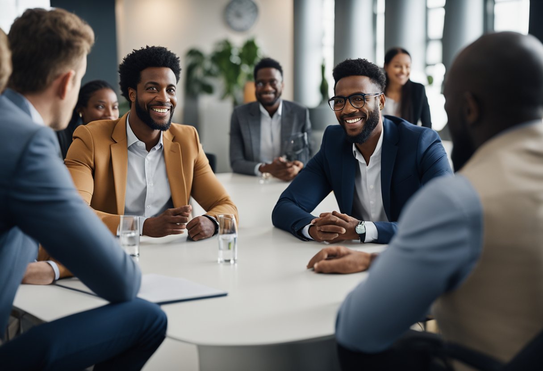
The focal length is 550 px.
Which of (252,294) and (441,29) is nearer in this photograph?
(252,294)

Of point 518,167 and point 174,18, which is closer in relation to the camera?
point 518,167

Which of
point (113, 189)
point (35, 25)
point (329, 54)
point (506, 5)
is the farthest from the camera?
point (329, 54)

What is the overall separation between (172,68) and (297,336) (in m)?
1.83

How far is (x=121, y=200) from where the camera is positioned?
2.39 m

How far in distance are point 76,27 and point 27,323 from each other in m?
1.02

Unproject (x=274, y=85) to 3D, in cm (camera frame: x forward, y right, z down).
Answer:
(489, 3, -89)

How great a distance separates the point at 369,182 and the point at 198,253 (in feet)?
2.96

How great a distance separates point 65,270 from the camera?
1569 millimetres

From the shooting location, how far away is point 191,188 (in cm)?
265

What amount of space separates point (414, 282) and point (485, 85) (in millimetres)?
381

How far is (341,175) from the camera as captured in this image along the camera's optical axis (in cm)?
243

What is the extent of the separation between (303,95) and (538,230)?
8.48 m

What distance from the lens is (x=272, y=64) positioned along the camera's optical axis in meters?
5.03

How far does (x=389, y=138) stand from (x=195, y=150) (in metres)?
0.91

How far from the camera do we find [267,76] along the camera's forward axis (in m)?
4.91

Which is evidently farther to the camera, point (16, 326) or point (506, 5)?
point (506, 5)

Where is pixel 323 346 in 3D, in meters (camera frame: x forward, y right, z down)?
(1.87, 0.18, 0.54)

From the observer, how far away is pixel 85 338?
114 centimetres

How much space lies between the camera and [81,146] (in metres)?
2.35

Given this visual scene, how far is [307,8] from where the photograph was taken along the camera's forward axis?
29.8 ft

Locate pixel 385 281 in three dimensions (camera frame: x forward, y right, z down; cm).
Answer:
(94, 19, 16)

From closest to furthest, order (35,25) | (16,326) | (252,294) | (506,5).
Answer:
(35,25) → (252,294) → (16,326) → (506,5)
